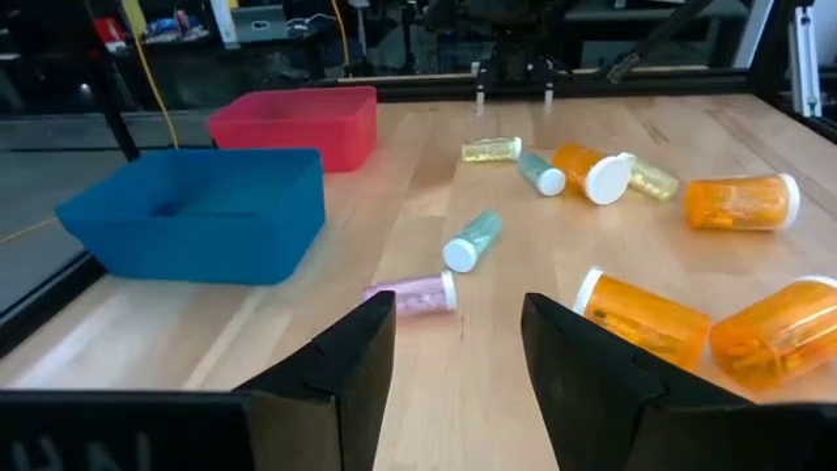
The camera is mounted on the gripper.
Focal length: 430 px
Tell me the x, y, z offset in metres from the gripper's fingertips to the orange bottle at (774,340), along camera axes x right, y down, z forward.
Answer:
0.178, 0.034, 0.114
